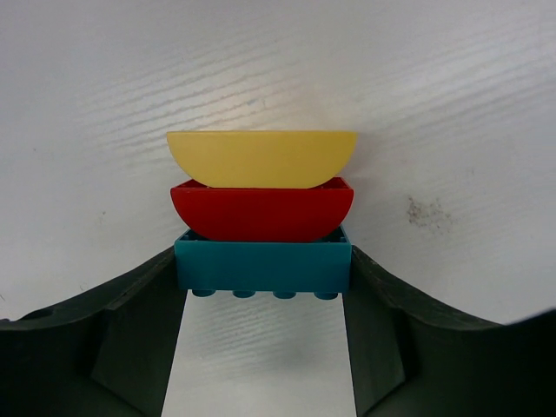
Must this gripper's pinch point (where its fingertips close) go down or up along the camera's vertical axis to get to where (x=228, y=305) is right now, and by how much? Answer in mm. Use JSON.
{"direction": "down", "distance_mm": 27}

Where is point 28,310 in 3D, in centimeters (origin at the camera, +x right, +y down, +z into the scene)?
(-12.6, 5.0, 17.2)

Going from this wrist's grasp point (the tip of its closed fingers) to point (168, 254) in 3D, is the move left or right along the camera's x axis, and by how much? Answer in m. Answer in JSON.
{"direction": "left", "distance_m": 0.034}

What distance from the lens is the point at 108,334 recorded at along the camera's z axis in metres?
0.078

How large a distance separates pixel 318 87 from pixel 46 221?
14.0cm

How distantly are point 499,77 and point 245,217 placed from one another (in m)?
0.115

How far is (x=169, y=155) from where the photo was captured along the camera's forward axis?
0.149m

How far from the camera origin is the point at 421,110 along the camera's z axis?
13.8cm

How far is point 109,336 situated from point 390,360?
0.066 m

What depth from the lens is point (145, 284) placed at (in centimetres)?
9.9

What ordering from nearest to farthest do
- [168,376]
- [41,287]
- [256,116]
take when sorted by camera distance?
1. [168,376]
2. [256,116]
3. [41,287]

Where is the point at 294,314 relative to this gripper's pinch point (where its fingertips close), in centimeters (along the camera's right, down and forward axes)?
(1.5, 3.1, 1.3)

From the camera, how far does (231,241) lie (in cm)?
11.9

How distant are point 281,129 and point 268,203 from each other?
0.044 m

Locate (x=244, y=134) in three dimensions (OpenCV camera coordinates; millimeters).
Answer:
(-9, -25, 107)

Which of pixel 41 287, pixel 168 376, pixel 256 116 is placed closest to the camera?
pixel 168 376

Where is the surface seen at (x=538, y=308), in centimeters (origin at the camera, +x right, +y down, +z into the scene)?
(12.1, 4.4, 15.4)

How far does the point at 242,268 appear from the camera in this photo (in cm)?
12.0

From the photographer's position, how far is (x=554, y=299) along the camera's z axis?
0.152 meters

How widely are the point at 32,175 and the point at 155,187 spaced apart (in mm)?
59

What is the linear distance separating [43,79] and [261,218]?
11.7 centimetres

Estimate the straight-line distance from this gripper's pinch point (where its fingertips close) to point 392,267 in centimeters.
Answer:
6.0

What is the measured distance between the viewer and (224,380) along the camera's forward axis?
0.570ft

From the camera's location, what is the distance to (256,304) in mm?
163

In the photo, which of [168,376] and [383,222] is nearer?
[168,376]

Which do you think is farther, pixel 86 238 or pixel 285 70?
pixel 86 238

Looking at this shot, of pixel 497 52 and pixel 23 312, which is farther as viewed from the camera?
pixel 23 312
